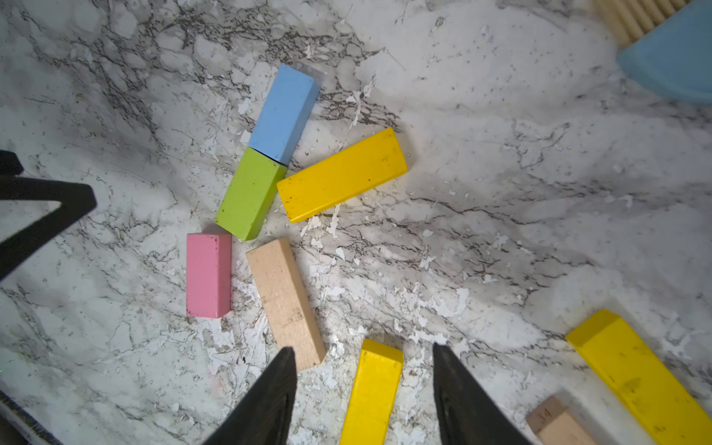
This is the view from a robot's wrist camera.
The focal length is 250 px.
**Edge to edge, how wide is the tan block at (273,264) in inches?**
1.3 in

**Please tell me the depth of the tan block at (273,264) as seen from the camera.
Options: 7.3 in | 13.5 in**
7.3 in

